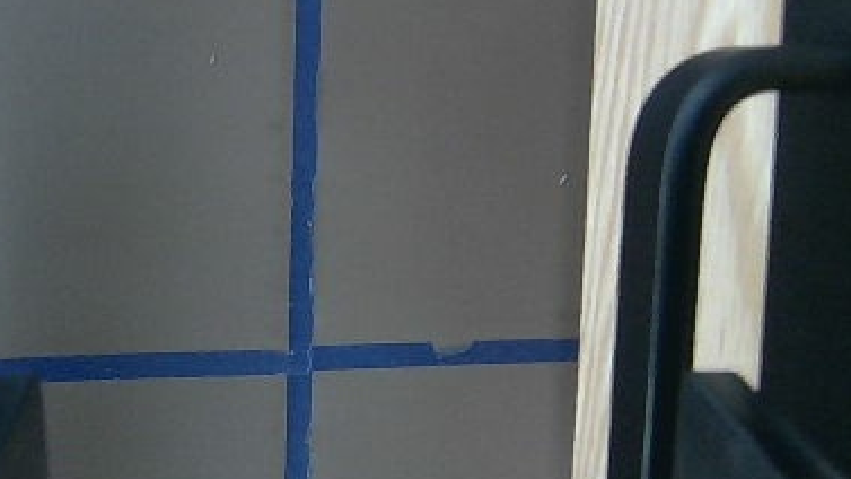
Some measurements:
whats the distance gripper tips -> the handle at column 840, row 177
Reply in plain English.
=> The handle at column 840, row 177 is 11.3 cm away.
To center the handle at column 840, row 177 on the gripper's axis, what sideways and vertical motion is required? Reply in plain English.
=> The gripper should go 9.6 cm right and 2.2 cm up.
